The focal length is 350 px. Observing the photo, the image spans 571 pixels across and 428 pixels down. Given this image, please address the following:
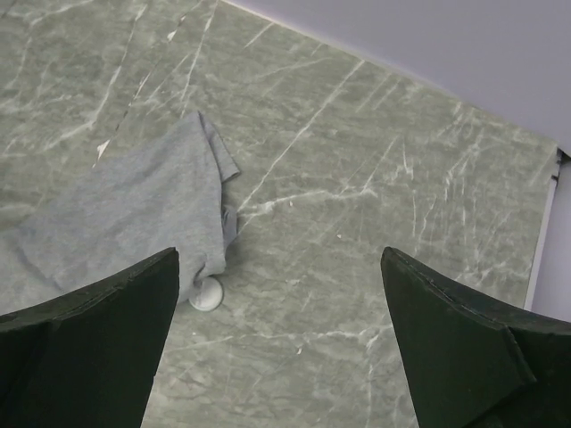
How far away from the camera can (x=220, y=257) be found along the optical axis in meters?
0.419

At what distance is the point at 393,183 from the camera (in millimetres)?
488

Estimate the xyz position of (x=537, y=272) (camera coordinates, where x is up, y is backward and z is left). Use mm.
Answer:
(-84, -488, -344)

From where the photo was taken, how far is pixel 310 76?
0.514 metres

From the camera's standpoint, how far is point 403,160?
497mm

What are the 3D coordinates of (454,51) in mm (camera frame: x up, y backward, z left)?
(212, -458, -214)

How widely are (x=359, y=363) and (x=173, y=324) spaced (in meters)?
0.231

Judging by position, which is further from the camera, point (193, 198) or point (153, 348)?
point (193, 198)

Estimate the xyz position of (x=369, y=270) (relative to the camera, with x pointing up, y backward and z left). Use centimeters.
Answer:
(-7.6, -45.6, -10.1)

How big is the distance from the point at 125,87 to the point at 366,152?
34.7 centimetres

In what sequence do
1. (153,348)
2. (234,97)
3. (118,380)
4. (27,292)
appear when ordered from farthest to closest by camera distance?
1. (234,97)
2. (27,292)
3. (153,348)
4. (118,380)

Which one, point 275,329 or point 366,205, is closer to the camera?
point 275,329

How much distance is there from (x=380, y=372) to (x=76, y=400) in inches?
16.26

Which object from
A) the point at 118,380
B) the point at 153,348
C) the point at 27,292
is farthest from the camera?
the point at 27,292

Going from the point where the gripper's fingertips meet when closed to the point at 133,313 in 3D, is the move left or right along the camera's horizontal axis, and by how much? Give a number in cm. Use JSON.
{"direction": "left", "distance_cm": 4.3}

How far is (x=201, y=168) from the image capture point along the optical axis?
18.21 inches

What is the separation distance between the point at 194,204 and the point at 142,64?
8.71 inches

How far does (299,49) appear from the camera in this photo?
52.3 cm

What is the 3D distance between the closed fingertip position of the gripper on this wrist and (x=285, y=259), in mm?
303

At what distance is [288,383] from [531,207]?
417mm

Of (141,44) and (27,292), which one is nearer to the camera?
(27,292)

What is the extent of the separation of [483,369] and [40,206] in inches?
20.04

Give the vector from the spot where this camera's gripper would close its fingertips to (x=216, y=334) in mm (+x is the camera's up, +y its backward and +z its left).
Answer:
(-129, -270, 86)

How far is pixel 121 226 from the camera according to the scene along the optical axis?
0.438m

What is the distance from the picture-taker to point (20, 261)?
1.367 feet

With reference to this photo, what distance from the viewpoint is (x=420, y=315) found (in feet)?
0.344

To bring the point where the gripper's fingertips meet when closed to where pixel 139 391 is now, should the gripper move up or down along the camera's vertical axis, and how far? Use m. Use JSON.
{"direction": "down", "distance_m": 0.039}
